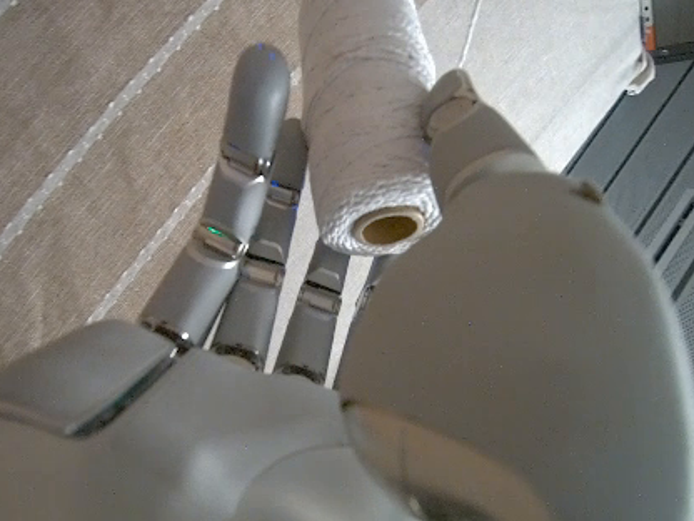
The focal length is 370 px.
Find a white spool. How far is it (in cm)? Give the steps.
Position in the image: (367, 59)
Endpoints: (303, 116), (418, 110)
Apparent span = √((418 - 303)² + (116 - 110)²) = 115 px
True span ≈ 3.8 cm
Depth = focal length · true span / apparent span = 370 · 3.8 / 115 = 12.2 cm
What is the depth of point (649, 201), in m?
1.33
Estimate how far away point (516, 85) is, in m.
0.65
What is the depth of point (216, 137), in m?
0.42
